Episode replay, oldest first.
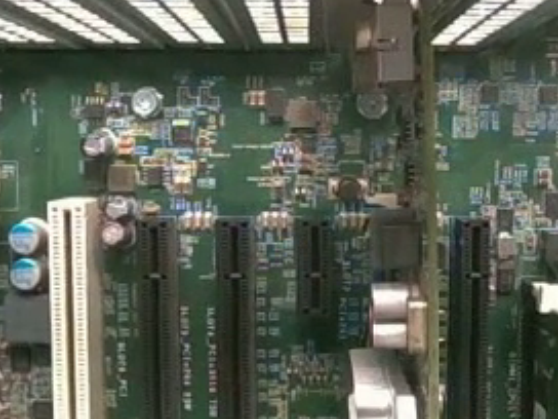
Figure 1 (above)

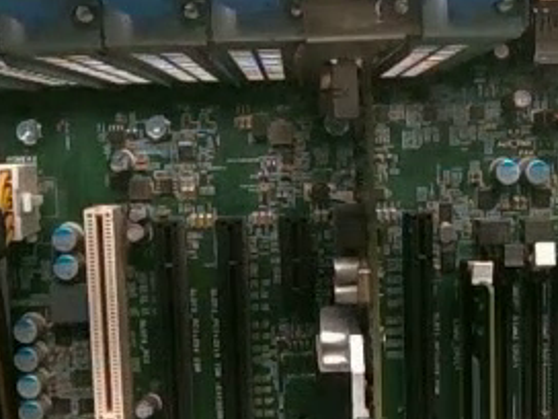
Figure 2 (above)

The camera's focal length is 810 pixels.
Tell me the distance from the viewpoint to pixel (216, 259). roughly 10.7 inches
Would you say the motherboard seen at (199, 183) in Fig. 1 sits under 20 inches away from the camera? yes
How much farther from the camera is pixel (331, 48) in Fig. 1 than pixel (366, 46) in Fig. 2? 1.6 inches
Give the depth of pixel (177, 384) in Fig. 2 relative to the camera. roughly 10.7 inches
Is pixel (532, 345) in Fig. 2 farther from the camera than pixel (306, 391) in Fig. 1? yes
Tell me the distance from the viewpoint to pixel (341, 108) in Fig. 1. roughly 8.3 inches
